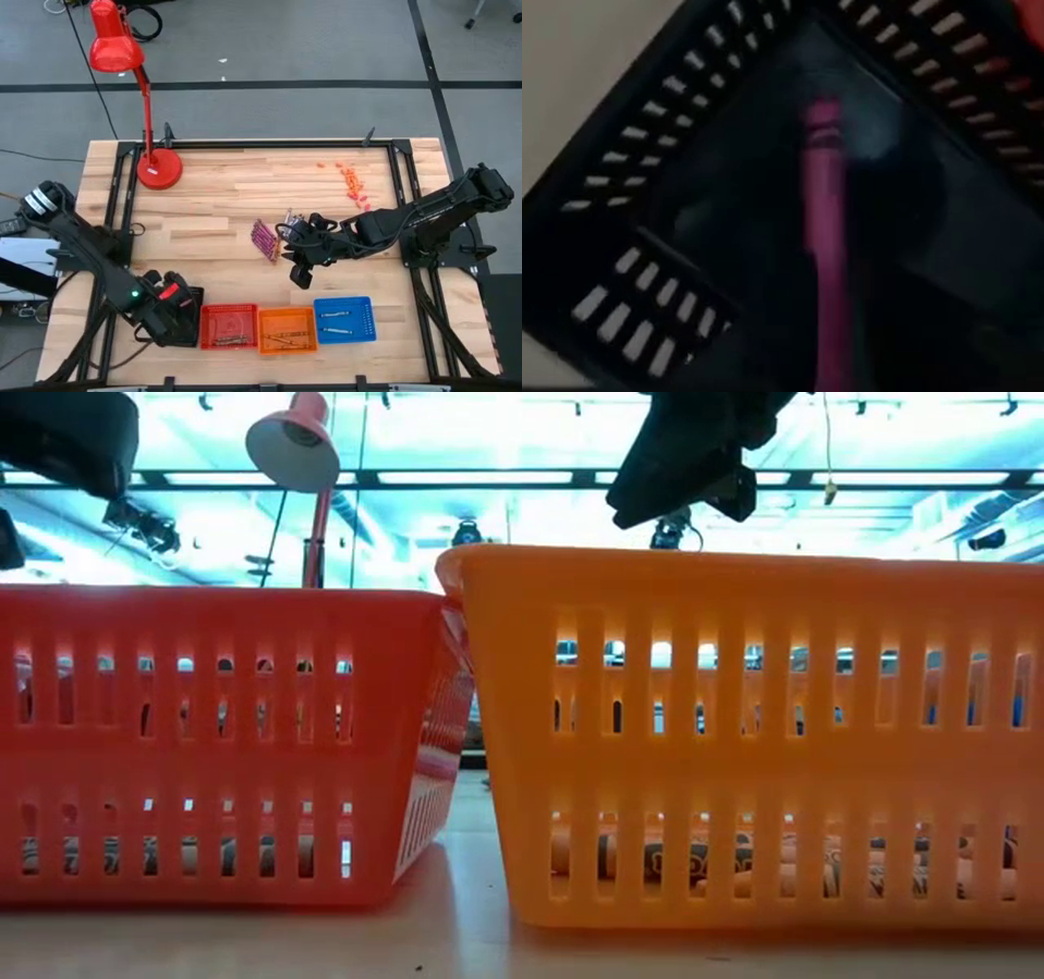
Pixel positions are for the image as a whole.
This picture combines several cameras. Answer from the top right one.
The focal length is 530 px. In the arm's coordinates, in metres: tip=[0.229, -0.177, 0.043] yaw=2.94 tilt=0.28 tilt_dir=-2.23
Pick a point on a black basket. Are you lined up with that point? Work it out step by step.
Black basket: pixel (597, 235)
Going straight down, the gripper lands at: (808, 228)
Error right in the image: about -0.057 m
Error up in the image: about 0.003 m
Image right, in the arm's axes = (cos(yaw), sin(yaw)) = (cos(2.94), sin(2.94)) = (-0.980, 0.200)
Image up, in the arm's axes = (-sin(yaw), cos(yaw)) = (-0.200, -0.980)
Move = error right * image right + error up * image up = -0.057 * (-0.980, 0.200) + 0.003 * (-0.200, -0.980) = (0.055, -0.014) m
Goal = tip + move = (0.229, -0.177) + (0.055, -0.014) = (0.284, -0.191) m
Distance to move = sqrt(0.055^2 + (-0.014)^2) = 0.057 m
Lined up (within 0.02 m)? 0.057 >= 0.02, so no
